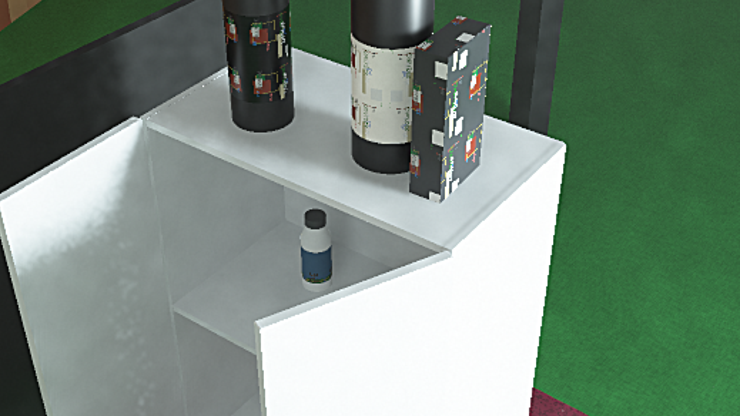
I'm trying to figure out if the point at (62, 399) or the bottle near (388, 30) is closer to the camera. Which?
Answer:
the bottle near (388, 30)
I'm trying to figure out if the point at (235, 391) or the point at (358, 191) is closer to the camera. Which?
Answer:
the point at (358, 191)
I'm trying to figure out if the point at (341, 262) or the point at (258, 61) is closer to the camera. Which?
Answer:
the point at (258, 61)
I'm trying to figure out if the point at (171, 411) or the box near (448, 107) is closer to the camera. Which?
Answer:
the box near (448, 107)
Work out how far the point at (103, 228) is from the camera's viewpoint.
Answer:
about 1.29 m
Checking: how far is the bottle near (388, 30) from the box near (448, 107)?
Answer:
about 0.10 m
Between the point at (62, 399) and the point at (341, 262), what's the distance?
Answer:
about 0.44 m
